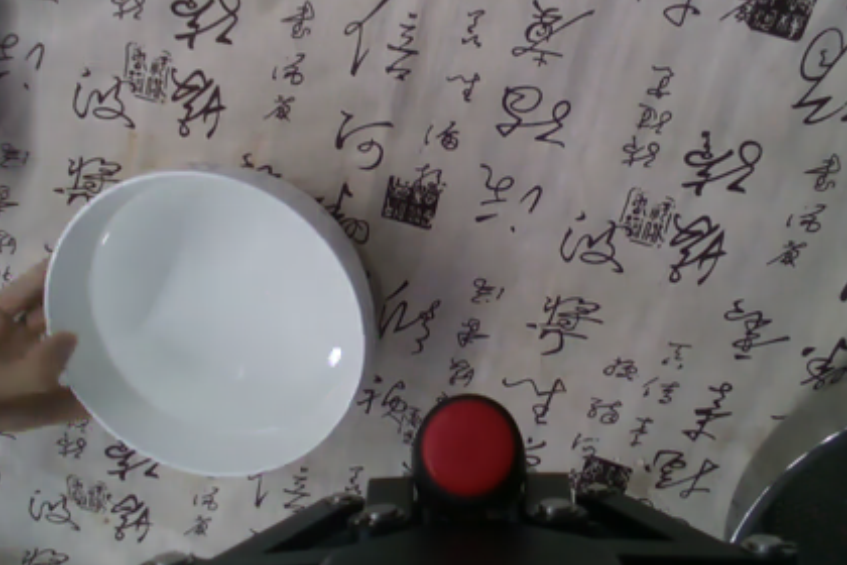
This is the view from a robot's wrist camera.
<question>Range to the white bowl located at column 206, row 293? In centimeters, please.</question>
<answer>about 56 centimeters</answer>
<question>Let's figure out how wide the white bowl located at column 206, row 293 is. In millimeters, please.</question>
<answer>about 185 millimeters</answer>
